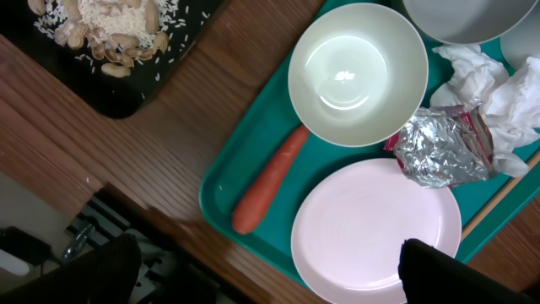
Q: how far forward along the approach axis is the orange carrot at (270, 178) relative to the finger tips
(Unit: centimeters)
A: Roughly 16.8 cm.
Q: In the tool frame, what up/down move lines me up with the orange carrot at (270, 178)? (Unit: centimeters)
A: The gripper's vertical error to the orange carrot at (270, 178), expressed in its own frame, is 7.4 cm down.
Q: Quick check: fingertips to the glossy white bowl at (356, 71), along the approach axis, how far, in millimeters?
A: Still 210 mm.
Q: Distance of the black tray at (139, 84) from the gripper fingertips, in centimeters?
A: Something like 24.7 cm.
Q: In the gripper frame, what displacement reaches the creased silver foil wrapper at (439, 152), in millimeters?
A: Move 156 mm right, 38 mm down and 156 mm forward.
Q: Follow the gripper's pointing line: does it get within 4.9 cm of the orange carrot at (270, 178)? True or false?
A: false
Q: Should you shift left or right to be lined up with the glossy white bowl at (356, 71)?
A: The answer is right.
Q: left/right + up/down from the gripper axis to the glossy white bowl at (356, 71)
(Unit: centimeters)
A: To line the gripper up with the glossy white bowl at (356, 71) in its own frame, it should move 8.6 cm right and 2.5 cm up.
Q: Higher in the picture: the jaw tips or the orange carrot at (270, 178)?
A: In the picture, the orange carrot at (270, 178) appears higher than the jaw tips.
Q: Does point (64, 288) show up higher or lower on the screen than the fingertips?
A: In the camera image, point (64, 288) appears lower than the fingertips.
